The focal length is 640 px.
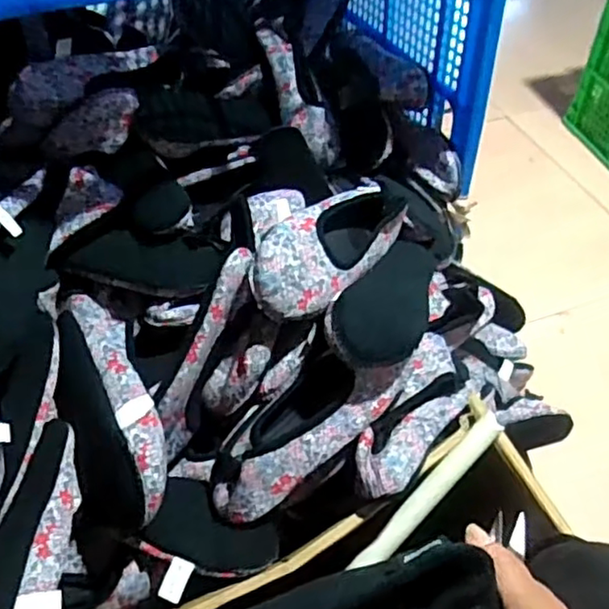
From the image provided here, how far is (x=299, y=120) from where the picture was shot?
0.929m

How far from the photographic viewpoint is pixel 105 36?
94.2cm

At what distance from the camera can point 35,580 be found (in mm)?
546

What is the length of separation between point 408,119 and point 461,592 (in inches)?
31.07

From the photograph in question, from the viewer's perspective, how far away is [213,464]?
69.0 centimetres

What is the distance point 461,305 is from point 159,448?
41.0 cm

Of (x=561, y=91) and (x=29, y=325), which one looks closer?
(x=29, y=325)

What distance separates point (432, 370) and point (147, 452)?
1.027 feet

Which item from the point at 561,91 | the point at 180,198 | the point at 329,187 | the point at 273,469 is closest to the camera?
the point at 273,469

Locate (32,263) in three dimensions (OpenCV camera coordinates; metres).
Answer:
(-0.298, -0.046, 0.705)

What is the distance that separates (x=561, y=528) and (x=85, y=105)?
712mm

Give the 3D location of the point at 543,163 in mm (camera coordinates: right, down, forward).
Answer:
(588, -346, 1582)

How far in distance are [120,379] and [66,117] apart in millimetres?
370

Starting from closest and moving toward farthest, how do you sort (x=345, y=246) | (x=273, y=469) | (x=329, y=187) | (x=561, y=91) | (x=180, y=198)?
(x=273, y=469), (x=345, y=246), (x=180, y=198), (x=329, y=187), (x=561, y=91)

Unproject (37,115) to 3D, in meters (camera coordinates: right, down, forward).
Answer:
(-0.331, -0.234, 0.797)

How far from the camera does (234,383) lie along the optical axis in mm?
662

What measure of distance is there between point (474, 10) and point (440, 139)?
0.639 feet

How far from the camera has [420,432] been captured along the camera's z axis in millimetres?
652

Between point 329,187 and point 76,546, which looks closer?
point 76,546

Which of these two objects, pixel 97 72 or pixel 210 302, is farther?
pixel 97 72

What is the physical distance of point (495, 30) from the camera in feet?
2.609

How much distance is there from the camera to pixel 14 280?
0.671 meters

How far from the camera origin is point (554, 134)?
1637mm
